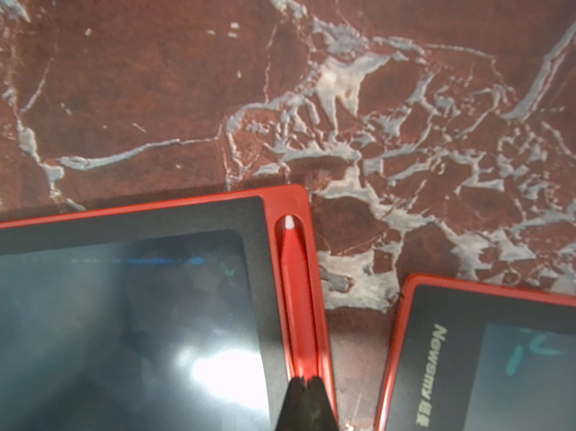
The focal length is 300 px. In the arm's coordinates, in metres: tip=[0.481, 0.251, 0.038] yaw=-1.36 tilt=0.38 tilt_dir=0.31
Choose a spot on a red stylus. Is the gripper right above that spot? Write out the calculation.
Red stylus: pixel (296, 289)
Where the gripper would land: (307, 366)
Error right in the picture ≈ -0.005 m
Error up in the picture ≈ 0.027 m
Picture right, in the arm's axes = (cos(yaw), sin(yaw)) = (cos(-1.36), sin(-1.36)) = (0.209, -0.978)
Picture up, in the arm's axes = (-sin(yaw), cos(yaw)) = (0.978, 0.209)
Move = error right × picture right + error up × picture up = -0.005 × (0.209, -0.978) + 0.027 × (0.978, 0.209) = (0.025, 0.011) m
Goal = tip + move = (0.481, 0.251) + (0.025, 0.011) = (0.506, 0.262) m
Length of the move = √(0.025² + 0.011²) = 0.027 m
Lined up (within 0.02 m)? 0.027 ≥ 0.02, so no
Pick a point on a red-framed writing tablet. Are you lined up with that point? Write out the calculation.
Red-framed writing tablet: pixel (66, 350)
Where the gripper would land: (307, 366)
Error right in the picture ≈ -0.094 m
Error up in the picture ≈ 0.001 m
Picture right, in the arm's axes = (cos(yaw), sin(yaw)) = (cos(-1.36), sin(-1.36)) = (0.209, -0.978)
Picture up, in the arm's axes = (-sin(yaw), cos(yaw)) = (0.978, 0.209)
Move = error right × picture right + error up × picture up = -0.094 × (0.209, -0.978) + 0.001 × (0.978, 0.209) = (-0.019, 0.092) m
Goal = tip + move = (0.481, 0.251) + (-0.019, 0.092) = (0.462, 0.343) m
Length of the move = √((-0.019)² + 0.092²) = 0.094 m
Lined up (within 0.02 m)? 0.094 ≥ 0.02, so no
